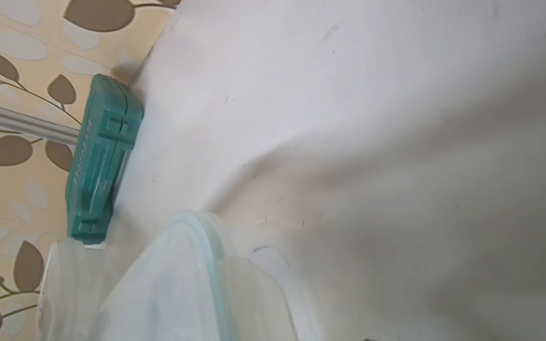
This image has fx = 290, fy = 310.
Tell me which of the spot at <292, 153> and the spot at <366, 178> sits nearer to the lens. -> The spot at <366, 178>
Tell me which of the spot at <220, 328> and the spot at <217, 202> sits nearer to the lens. -> The spot at <220, 328>
Tell me which of the spot at <270, 195> and the spot at <407, 274> sits nearer to the lens. -> The spot at <407, 274>
Tell me the distance from the viewpoint to the spot at <74, 169>. Measure in metres. -> 0.507m
How far from the spot at <407, 274> is the spot at <366, 178>? Measure in metres. -> 0.045m
Distance of the spot at <292, 153> relative to the spot at <220, 328>? Measure in metres. -> 0.110m
